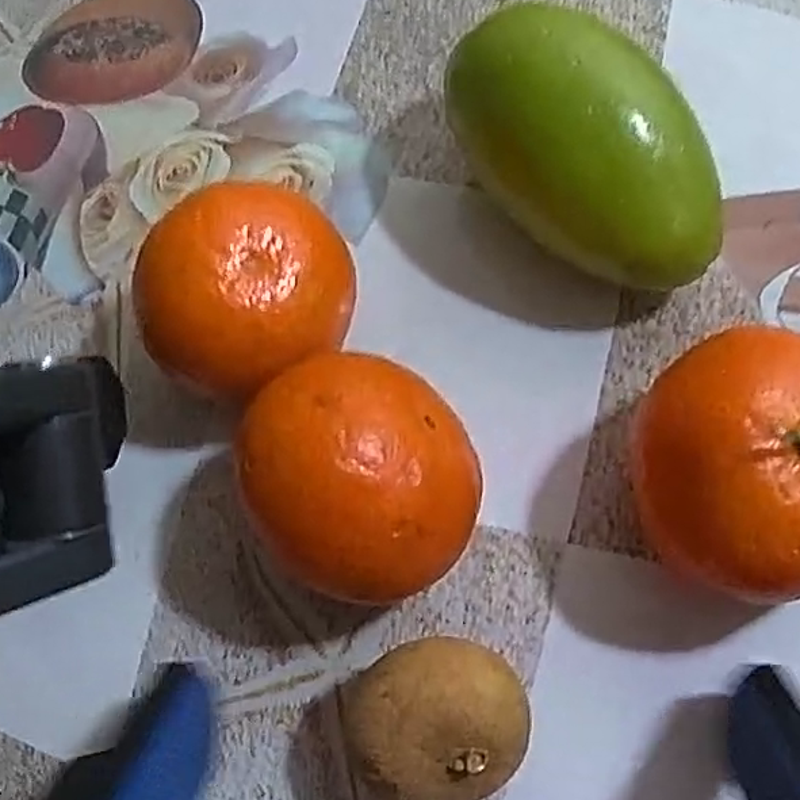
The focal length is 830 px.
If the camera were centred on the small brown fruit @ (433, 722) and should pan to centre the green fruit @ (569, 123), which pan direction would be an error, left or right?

left

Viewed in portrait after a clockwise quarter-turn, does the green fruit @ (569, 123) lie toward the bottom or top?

bottom

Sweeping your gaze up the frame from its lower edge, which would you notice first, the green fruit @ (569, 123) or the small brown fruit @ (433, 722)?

the small brown fruit

